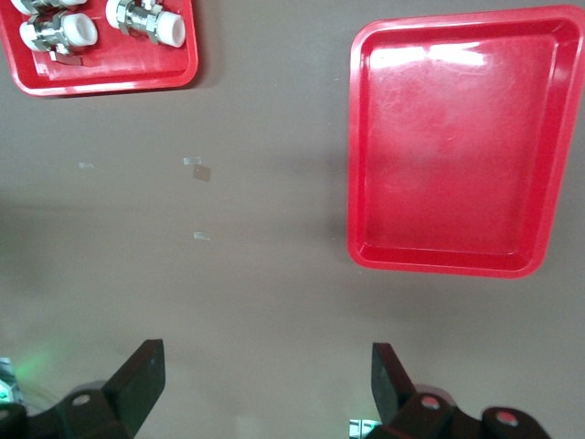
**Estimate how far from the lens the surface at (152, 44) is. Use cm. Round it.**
52 centimetres

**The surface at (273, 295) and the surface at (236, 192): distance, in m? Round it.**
0.19 metres

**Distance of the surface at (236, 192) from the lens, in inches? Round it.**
23 inches

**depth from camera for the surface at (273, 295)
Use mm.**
622 millimetres

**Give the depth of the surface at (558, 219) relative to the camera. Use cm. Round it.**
47 centimetres

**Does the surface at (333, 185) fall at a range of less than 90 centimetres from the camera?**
Yep

